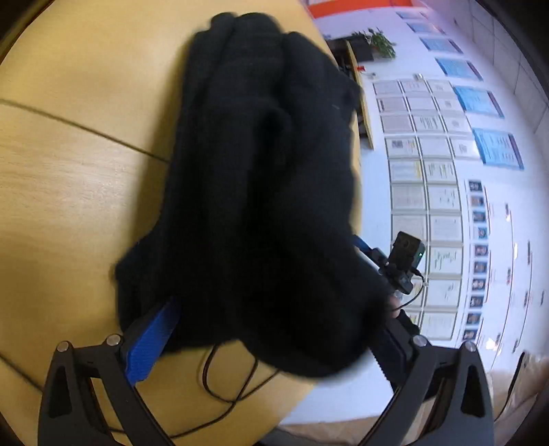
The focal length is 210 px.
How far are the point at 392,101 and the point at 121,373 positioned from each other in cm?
259.7

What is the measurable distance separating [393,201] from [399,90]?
1.404 meters

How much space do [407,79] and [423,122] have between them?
0.716m

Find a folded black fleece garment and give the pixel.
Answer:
(261, 178)

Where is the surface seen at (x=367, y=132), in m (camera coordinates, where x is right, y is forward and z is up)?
(0.888, 1.568, 0.898)

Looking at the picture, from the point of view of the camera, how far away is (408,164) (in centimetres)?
152.7

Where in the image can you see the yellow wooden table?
(69,165)

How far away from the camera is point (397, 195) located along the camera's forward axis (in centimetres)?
155.9

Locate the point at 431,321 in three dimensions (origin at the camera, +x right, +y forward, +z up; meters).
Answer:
(1.363, 1.239, -0.725)

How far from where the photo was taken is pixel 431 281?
130.7 centimetres

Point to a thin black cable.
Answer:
(235, 400)

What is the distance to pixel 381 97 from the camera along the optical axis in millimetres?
1718

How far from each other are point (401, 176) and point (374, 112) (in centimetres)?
79.5

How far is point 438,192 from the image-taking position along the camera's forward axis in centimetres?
135.4

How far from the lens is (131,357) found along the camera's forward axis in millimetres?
60

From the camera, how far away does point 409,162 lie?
1.520m

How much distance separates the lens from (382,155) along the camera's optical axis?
1659 millimetres
